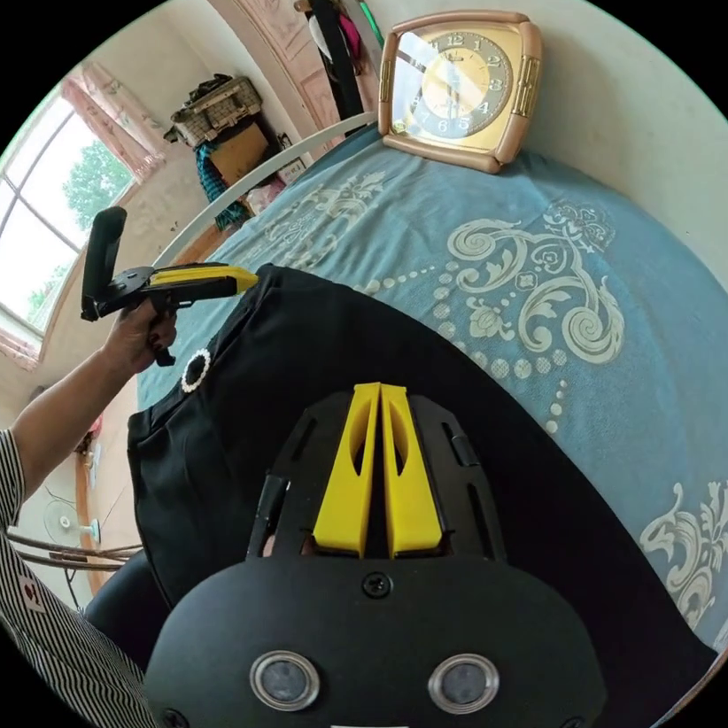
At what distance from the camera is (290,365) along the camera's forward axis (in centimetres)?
31.2

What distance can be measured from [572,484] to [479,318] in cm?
20.2

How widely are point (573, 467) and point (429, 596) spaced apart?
0.226 m

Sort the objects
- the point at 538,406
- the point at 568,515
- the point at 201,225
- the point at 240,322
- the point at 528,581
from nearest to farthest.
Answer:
the point at 528,581 < the point at 568,515 < the point at 538,406 < the point at 240,322 < the point at 201,225

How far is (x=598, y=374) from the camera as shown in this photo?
193mm

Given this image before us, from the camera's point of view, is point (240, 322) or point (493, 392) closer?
point (493, 392)

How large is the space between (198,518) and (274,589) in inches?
14.22

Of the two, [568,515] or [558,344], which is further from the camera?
[558,344]

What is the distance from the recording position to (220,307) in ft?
1.550

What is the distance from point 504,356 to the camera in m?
0.240

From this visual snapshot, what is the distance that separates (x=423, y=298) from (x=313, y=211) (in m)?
0.390

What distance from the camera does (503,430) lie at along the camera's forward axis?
20.4 cm

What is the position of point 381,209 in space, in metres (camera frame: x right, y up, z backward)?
(0.029, 0.293, -0.427)

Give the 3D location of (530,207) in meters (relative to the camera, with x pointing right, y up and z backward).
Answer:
(0.268, 0.271, -0.317)

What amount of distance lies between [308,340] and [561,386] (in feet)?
0.982

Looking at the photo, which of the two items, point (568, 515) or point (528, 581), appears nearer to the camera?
point (528, 581)

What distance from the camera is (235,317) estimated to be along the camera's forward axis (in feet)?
1.332

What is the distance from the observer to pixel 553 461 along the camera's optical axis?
0.575 ft

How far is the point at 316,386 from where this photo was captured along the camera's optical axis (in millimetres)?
286

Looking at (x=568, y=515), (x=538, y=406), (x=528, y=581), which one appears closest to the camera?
(x=528, y=581)

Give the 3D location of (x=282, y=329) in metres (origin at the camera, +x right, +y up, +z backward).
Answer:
(-0.114, 0.051, -0.342)

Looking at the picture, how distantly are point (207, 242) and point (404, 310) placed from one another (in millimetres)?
3178

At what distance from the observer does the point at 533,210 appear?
313mm
